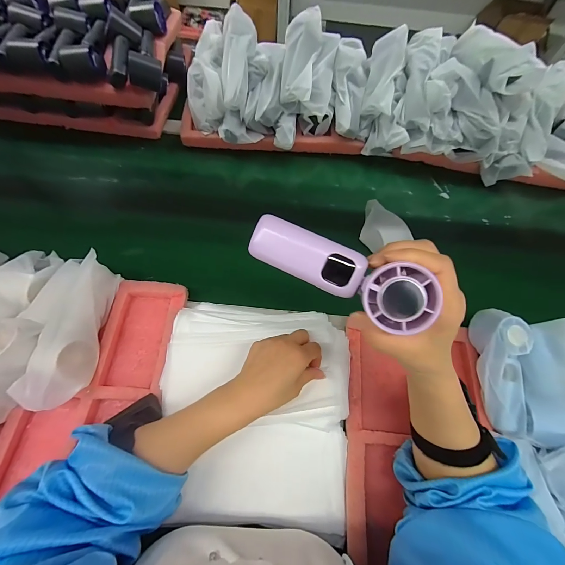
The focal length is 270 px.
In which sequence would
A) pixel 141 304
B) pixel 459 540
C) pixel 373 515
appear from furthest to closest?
pixel 141 304 → pixel 373 515 → pixel 459 540

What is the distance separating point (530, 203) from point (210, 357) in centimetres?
80.1

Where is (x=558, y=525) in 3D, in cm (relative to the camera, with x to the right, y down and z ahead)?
(31.5, 27.8, 31.1)

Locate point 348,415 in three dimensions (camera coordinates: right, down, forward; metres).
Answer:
(0.093, 0.187, 0.383)

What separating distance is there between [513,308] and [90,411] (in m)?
0.86

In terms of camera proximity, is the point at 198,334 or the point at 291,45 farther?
the point at 291,45

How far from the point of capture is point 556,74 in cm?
54.3

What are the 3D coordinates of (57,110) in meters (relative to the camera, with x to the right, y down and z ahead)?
(-0.484, -0.370, 0.585)

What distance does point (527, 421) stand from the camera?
358mm

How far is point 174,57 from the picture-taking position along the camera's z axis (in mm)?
674

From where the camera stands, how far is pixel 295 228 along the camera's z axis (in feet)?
0.74

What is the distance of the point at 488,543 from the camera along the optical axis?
228 millimetres

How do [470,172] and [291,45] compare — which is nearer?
[291,45]

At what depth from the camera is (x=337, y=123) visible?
1.923 ft

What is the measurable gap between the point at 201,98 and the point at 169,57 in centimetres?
18.6

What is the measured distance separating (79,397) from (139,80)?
0.57 metres

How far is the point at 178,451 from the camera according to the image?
0.29 meters

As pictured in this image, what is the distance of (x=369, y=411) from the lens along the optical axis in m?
0.39

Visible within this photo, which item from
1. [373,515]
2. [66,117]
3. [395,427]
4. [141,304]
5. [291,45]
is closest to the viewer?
[373,515]

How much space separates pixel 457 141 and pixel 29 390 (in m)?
0.81

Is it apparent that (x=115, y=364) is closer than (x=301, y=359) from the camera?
No

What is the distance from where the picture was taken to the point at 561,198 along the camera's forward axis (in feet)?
2.07

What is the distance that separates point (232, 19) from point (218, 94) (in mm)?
142
